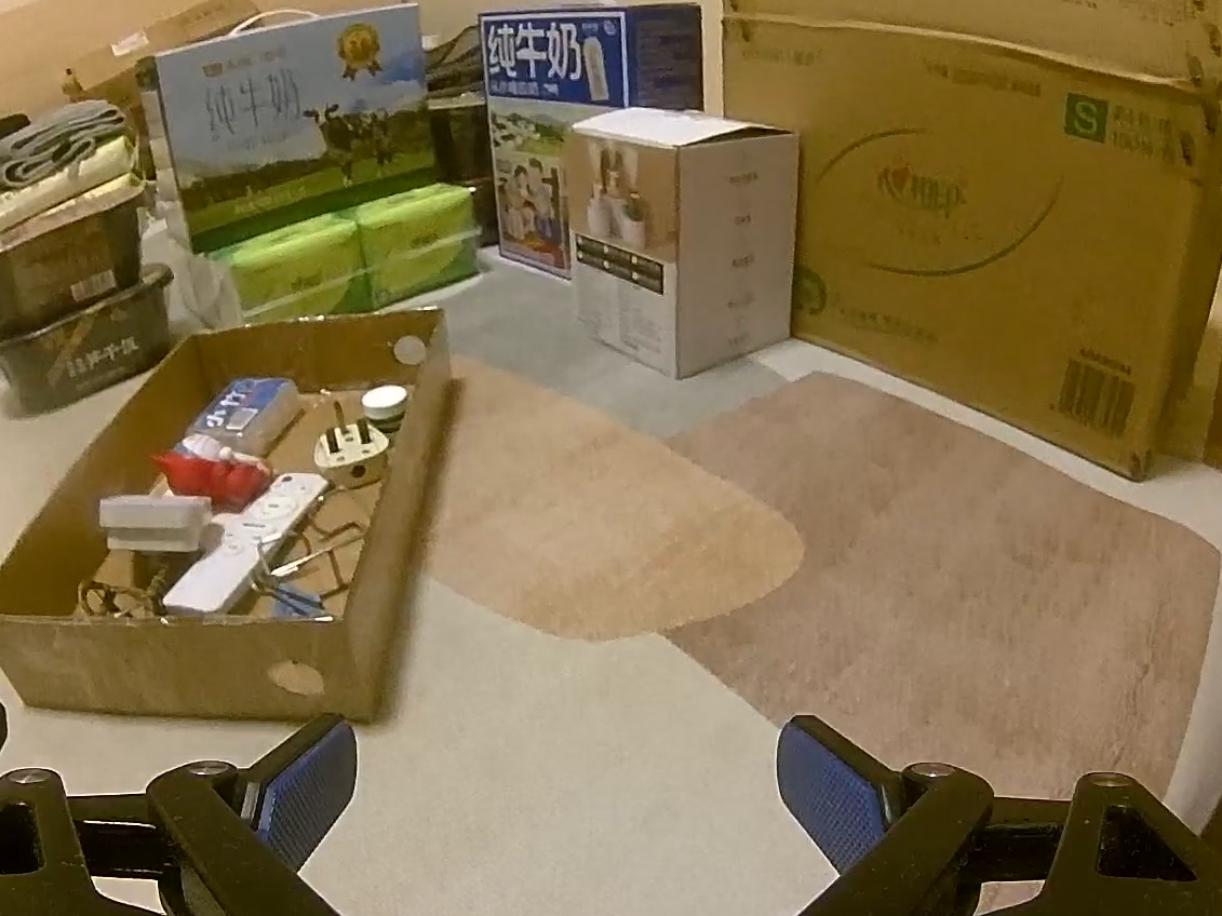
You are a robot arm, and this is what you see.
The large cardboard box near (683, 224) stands 0.18 m high.
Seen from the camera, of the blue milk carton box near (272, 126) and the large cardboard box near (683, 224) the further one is the blue milk carton box.
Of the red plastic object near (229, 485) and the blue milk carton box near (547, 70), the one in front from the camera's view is the red plastic object.
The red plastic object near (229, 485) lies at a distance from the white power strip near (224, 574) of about 0.08 m.
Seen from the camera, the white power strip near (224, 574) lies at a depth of 0.41 m.
